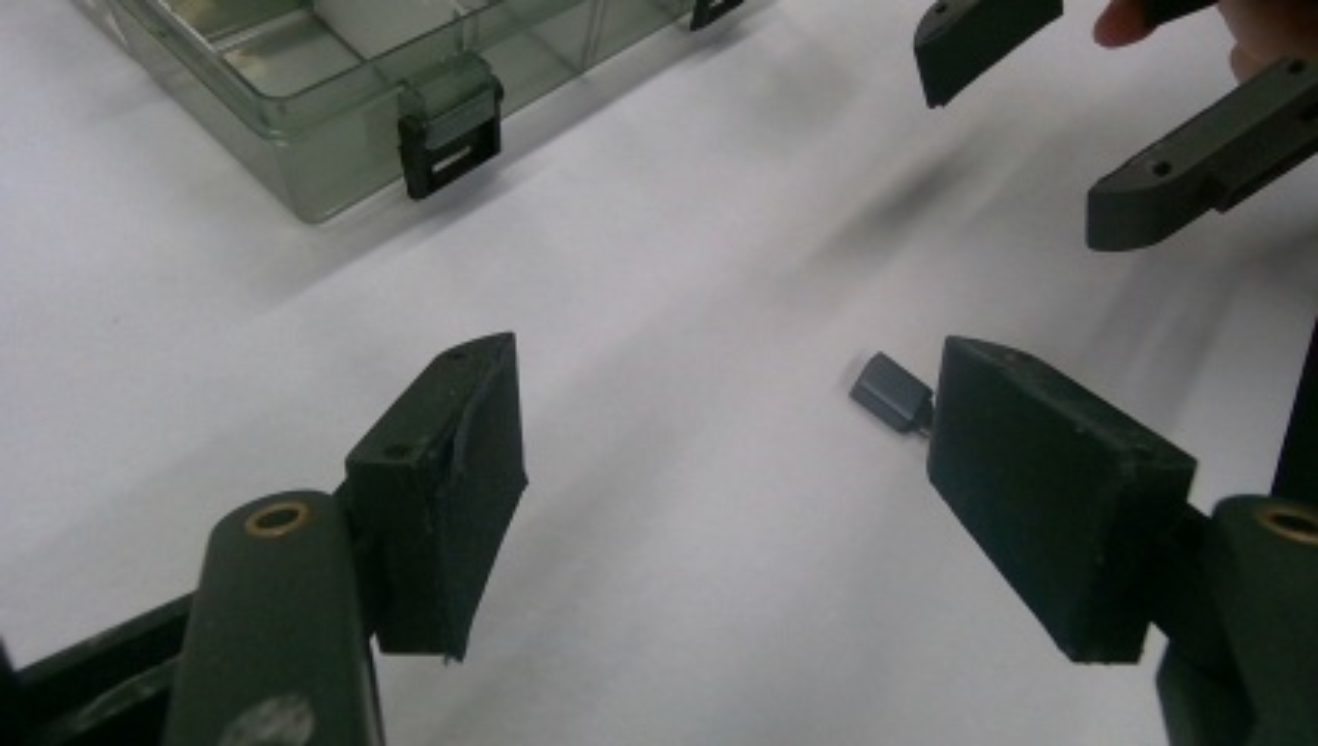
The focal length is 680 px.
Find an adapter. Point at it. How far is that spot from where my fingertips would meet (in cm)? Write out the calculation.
Where the fingertips would meet: pixel (720, 411), depth ~ 11.2 cm
Adapter: pixel (890, 390), depth ~ 17.6 cm
Ahead = object depth - fingertip depth = 17.6 - 11.2 = 6.4 cm
Right of the fingertips ~ 5.1 cm
Down from the fingertips ~ -0.2 cm
Straight-line distance = sqrt(ahead**2 + right**2 + down**2) = sqrt(6.4**2 + 5.1**2 + (-0.2)**2) = 8.2 cm
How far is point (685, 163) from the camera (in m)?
0.202
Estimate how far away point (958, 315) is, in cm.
20.4
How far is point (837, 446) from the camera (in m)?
0.172
